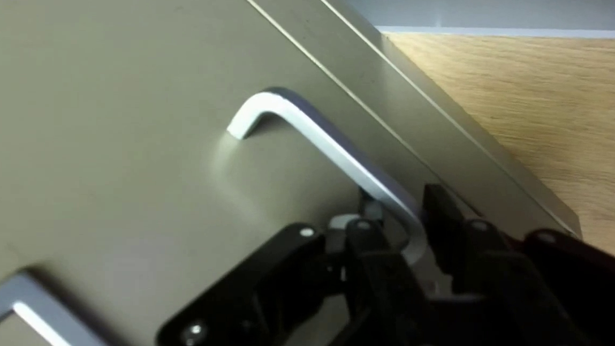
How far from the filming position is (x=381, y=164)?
224 mm

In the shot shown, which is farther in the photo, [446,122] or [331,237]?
[446,122]

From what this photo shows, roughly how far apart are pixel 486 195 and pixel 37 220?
257 mm

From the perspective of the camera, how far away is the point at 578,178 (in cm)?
33.0

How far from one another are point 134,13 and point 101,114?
6.3cm

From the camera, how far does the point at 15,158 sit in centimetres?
12.5

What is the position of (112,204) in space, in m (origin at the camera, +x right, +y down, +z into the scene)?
(-0.064, 0.010, 0.131)

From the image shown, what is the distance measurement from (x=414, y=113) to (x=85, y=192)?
225 mm

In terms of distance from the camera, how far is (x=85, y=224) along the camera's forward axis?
12.4 cm

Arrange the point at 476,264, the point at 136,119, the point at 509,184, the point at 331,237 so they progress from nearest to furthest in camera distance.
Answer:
the point at 476,264
the point at 331,237
the point at 136,119
the point at 509,184

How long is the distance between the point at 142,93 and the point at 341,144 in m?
0.08

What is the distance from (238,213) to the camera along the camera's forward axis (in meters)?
0.15

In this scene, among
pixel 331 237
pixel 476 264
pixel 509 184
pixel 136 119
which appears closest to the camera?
pixel 476 264

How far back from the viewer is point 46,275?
11.3 cm

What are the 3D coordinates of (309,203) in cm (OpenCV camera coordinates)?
(0.1, 1.4, 17.3)

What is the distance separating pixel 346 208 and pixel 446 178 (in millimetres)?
103

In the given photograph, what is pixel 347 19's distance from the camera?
0.32 m

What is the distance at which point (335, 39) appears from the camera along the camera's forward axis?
28.6cm

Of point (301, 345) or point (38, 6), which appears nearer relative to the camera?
point (301, 345)

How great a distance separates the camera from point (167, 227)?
0.14m

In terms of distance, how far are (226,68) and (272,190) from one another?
0.07m

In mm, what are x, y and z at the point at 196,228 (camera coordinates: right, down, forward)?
(-39, 20, 141)
